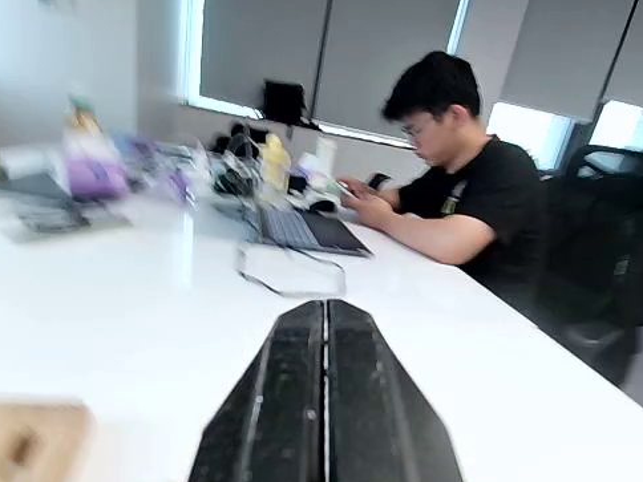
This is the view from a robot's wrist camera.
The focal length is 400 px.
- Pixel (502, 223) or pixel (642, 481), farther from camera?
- Pixel (502, 223)
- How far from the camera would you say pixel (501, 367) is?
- 488 millimeters
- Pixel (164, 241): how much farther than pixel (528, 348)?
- 179 millimeters
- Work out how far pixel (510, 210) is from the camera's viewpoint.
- 923 millimeters
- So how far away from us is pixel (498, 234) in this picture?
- 902 millimeters
